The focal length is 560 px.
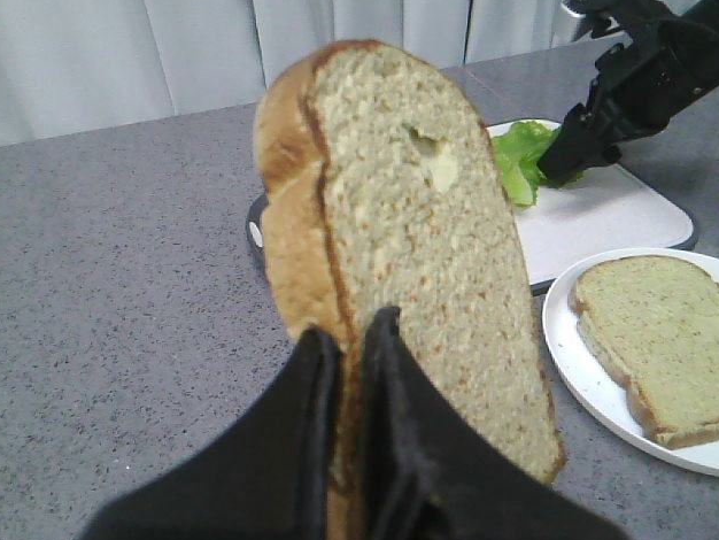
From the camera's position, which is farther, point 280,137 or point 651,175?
point 651,175

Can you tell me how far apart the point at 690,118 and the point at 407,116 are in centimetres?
61.0

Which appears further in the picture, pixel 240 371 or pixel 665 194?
pixel 665 194

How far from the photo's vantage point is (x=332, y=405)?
0.355ft

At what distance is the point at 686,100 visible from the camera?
1.349 feet

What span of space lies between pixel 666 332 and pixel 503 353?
239mm

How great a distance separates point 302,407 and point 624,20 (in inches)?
17.10

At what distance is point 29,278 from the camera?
46.7cm

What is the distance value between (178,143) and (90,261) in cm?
20.8

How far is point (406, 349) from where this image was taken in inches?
4.40

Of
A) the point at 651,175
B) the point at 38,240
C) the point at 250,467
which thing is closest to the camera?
the point at 250,467

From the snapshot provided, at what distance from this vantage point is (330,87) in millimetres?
129

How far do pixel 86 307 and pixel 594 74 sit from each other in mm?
658

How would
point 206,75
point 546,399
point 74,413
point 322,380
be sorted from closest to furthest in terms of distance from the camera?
point 322,380 < point 546,399 < point 74,413 < point 206,75

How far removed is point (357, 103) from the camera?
0.135 meters

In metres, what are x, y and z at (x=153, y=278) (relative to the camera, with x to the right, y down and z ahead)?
(-0.168, 0.007, 0.461)

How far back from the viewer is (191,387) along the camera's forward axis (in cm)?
37.7

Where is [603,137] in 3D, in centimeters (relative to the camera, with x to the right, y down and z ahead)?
(19.1, -10.4, 44.0)

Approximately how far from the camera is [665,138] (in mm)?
598

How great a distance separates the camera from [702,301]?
380 mm

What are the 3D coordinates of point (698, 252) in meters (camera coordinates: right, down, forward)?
(0.272, -0.015, 0.457)

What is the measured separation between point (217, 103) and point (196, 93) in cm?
2.8

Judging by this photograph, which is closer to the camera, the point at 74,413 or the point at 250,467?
the point at 250,467
